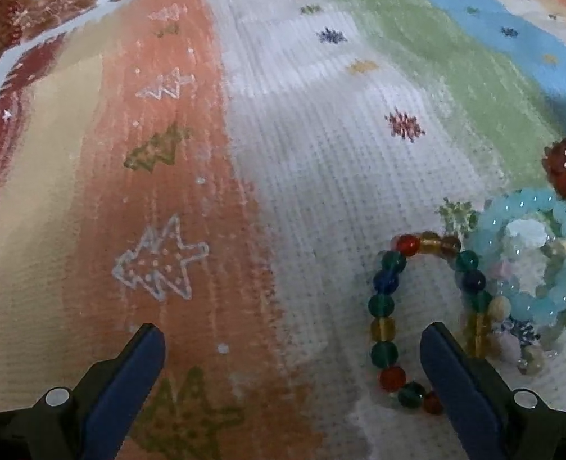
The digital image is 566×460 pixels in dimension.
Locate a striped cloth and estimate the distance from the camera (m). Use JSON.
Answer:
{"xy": [287, 178], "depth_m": 0.158}

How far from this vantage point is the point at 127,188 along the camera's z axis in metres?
0.16

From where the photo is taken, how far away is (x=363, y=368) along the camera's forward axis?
0.365 feet

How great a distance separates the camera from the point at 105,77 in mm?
234

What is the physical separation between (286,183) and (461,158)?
92mm

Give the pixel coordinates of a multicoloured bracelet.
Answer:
(385, 314)

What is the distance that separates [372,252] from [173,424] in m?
0.10

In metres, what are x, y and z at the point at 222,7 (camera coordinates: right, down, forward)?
(-0.060, -0.216, 0.283)

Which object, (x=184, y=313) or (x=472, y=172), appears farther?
(x=472, y=172)

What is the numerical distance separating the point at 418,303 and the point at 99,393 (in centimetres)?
11.1

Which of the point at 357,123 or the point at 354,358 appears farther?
the point at 357,123

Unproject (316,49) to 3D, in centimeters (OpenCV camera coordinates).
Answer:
(2.3, -12.9, 22.2)

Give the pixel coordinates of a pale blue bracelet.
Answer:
[539,251]

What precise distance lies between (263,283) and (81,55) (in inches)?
12.25

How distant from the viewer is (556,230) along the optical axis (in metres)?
0.13

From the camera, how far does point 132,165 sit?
17.3cm

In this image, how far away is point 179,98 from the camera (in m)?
0.20

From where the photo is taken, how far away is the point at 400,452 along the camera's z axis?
9.3cm

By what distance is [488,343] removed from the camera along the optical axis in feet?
0.36

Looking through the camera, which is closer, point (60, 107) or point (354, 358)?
point (354, 358)
